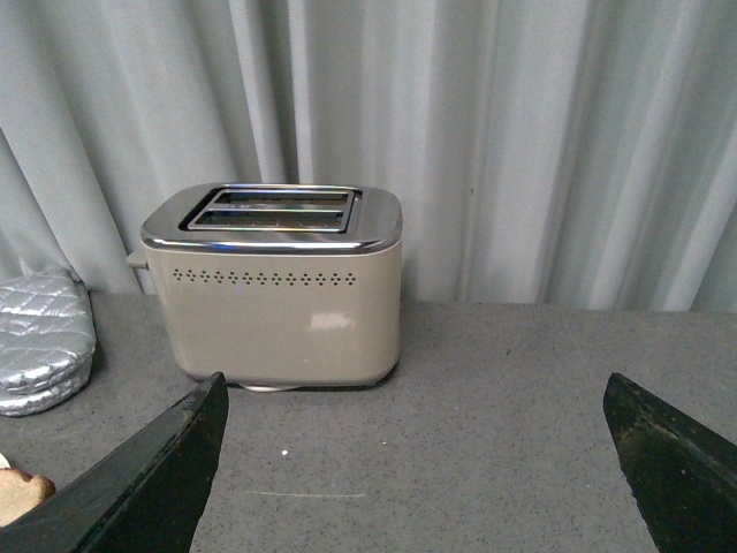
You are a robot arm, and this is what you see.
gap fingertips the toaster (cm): 33
